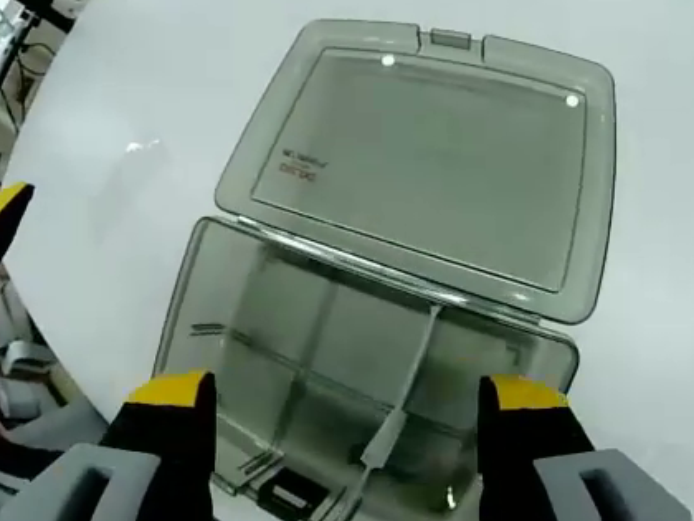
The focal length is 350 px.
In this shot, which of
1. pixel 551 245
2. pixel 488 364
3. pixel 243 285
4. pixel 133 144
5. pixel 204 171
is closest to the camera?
pixel 551 245

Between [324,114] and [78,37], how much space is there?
58.2cm

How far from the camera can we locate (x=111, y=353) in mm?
223

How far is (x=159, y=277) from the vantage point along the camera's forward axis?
0.211 metres

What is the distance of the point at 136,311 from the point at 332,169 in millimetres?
178

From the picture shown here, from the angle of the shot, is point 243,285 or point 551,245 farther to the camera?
point 243,285

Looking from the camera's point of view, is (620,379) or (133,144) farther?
(133,144)

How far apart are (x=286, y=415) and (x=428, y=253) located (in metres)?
0.112

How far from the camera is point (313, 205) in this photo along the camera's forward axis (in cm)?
14.6

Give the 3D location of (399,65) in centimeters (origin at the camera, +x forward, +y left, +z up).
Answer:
(14.6, -2.5, 9.2)

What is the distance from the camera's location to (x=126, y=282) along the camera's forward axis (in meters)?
0.223

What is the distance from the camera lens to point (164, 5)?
273mm

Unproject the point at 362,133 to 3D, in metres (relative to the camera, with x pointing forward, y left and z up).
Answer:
(0.147, -0.007, 0.056)

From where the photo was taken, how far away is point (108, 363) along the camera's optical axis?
22.4 cm

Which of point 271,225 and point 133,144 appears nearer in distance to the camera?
point 271,225

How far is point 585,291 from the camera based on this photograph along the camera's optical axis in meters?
0.102

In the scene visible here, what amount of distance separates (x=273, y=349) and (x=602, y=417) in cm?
17.0

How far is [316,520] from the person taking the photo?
124mm

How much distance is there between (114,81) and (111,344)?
0.267m

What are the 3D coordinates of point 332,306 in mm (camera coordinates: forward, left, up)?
(169, 7, -23)

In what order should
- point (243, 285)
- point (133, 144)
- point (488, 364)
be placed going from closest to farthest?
1. point (488, 364)
2. point (243, 285)
3. point (133, 144)

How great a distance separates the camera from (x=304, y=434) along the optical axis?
16.5 centimetres

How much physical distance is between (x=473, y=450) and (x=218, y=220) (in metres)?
0.156
